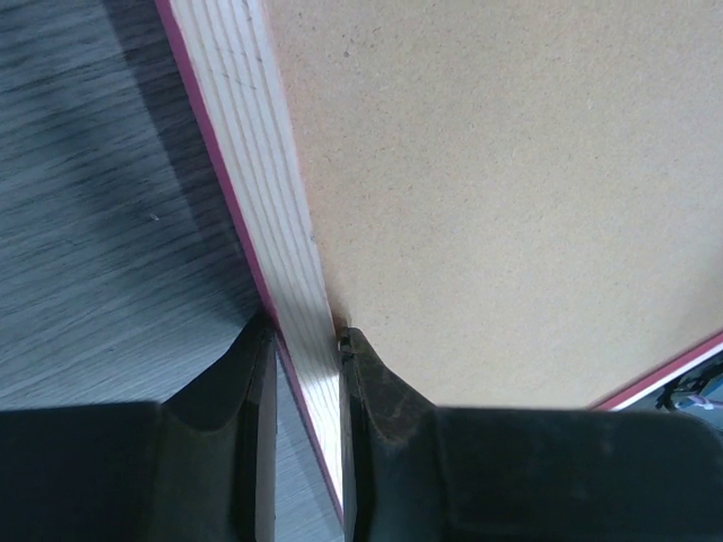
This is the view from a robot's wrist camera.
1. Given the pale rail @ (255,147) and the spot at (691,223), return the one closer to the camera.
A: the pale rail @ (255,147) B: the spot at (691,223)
A: the pale rail @ (255,147)
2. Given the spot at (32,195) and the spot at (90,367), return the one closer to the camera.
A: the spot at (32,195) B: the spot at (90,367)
A: the spot at (32,195)
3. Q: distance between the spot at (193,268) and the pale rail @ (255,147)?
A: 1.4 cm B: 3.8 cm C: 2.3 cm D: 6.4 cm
B: 3.8 cm
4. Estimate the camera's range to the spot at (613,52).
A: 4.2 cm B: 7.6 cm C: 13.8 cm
C: 13.8 cm
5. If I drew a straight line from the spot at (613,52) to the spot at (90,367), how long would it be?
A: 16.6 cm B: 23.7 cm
A: 16.6 cm
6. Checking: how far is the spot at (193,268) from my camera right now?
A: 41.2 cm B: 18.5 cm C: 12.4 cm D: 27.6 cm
C: 12.4 cm
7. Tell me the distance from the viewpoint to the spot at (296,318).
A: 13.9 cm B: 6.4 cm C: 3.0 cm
A: 13.9 cm
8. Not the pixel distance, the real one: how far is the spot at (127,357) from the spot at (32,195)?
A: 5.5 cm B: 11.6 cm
A: 5.5 cm
